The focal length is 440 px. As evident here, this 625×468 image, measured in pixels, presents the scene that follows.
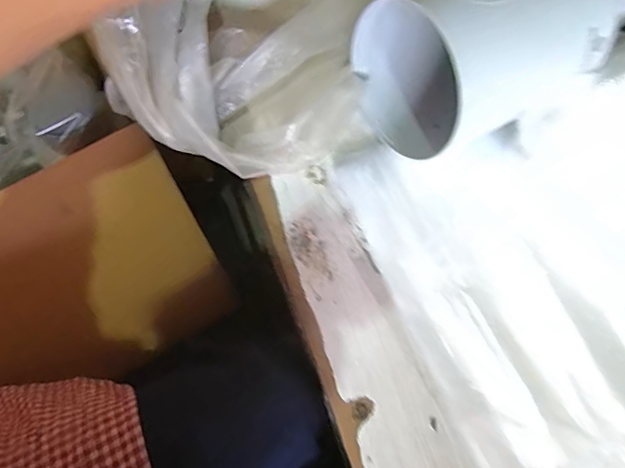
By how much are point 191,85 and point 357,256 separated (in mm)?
205

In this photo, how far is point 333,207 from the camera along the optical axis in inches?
16.48

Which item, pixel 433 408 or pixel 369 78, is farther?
pixel 369 78

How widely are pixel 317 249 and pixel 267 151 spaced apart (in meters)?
0.10

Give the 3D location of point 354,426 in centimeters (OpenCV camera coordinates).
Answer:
(3.3, 15.6, 36.4)

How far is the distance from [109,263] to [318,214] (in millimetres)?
284

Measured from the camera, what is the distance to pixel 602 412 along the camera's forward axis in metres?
0.37

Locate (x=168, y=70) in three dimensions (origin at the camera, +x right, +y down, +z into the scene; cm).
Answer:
(-11.3, -12.7, 33.7)

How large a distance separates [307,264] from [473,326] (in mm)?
149

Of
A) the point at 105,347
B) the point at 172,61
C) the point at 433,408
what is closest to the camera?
the point at 172,61

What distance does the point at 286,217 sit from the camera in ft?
1.34

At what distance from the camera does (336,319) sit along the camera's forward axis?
38.7 centimetres

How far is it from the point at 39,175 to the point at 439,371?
0.45m

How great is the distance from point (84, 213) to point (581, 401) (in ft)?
1.69

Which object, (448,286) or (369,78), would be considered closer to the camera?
(448,286)

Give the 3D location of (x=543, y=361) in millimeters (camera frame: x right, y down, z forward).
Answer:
(188, 105, 388)

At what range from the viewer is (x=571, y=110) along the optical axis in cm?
39.7

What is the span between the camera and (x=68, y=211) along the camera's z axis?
0.48m

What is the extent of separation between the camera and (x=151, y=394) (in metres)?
0.40

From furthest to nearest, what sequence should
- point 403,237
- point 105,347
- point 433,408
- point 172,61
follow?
point 105,347 > point 403,237 > point 433,408 > point 172,61

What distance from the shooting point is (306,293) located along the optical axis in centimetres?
38.7

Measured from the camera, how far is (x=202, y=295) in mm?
583
